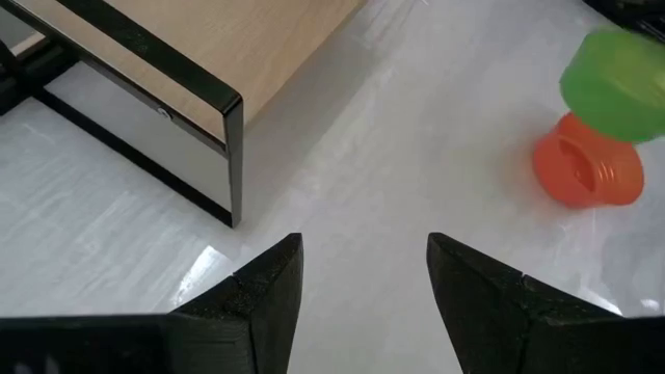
(1) The spot at pixel (589,55) is less than 18 cm from camera, true?
A: Yes B: No
Solution: B
(2) Is the camera closer to the spot at pixel (629,125) than to the spot at pixel (189,119)?
A: Yes B: No
Solution: B
(3) I'd like the distance from the camera to the spot at pixel (430,139).
A: 63 cm B: 39 cm C: 104 cm
Solution: B
(4) Depth reading at the spot at pixel (151,100)?
A: 9 cm B: 3 cm C: 15 cm D: 6 cm
Solution: C
(5) Give an estimate of the distance between the spot at pixel (58,132) and the spot at pixel (430,139).
A: 67 cm B: 36 cm
Solution: B
